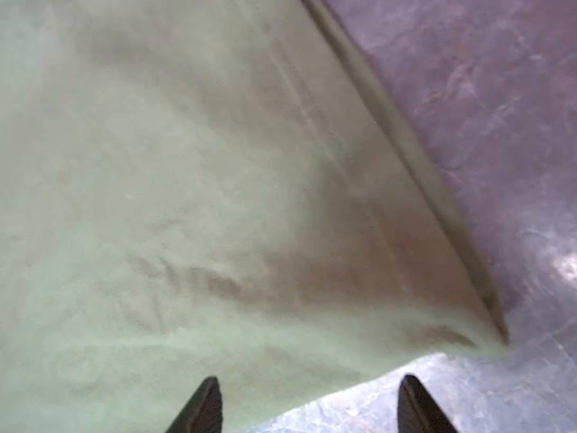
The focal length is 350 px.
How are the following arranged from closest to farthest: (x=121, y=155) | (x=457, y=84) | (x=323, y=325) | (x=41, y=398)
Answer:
(x=457, y=84) → (x=323, y=325) → (x=121, y=155) → (x=41, y=398)

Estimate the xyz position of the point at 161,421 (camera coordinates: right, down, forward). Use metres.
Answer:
(-0.063, 0.095, 0.188)

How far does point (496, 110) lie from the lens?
11.6cm

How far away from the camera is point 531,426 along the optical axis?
128 mm

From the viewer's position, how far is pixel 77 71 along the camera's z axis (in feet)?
0.572

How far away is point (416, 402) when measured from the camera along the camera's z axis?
0.082 meters

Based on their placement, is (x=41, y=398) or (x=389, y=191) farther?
(x=41, y=398)

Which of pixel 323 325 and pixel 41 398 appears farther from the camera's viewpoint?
pixel 41 398

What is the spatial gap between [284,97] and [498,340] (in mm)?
114

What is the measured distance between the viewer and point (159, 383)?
7.26 inches

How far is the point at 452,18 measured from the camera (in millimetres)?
116

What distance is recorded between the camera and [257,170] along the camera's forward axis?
5.81 inches

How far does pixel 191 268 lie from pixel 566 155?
152mm

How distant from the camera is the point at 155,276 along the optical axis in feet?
0.570

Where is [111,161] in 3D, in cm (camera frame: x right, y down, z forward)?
(-8.5, -2.5, 17.4)

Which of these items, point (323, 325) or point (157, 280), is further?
point (157, 280)

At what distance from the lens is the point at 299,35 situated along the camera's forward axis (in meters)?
0.134

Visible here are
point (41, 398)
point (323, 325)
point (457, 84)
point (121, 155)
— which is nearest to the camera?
point (457, 84)

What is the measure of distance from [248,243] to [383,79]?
0.271 feet

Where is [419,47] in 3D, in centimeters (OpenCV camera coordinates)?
(4.7, -5.7, 12.1)

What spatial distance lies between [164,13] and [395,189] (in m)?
0.121

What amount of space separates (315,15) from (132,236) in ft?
0.411

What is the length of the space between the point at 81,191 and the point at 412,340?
0.554 ft
